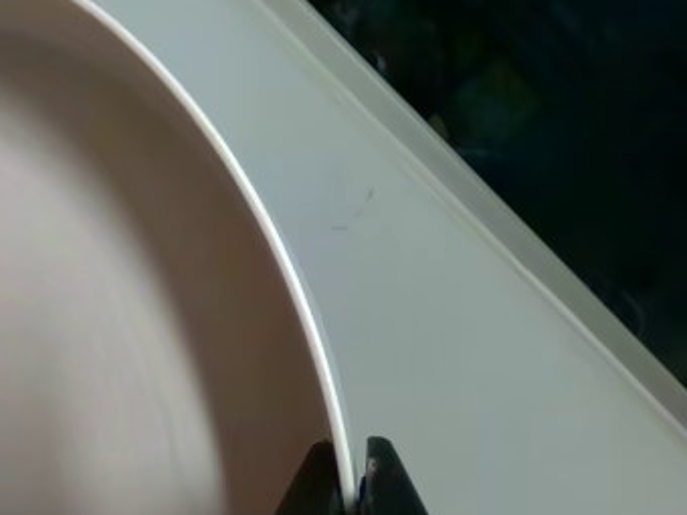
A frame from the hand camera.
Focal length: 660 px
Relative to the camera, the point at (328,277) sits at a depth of 43 centimeters.
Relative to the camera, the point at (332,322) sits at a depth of 44 centimeters.
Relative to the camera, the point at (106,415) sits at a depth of 13 centimeters.
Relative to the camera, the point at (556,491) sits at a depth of 48 centimeters.
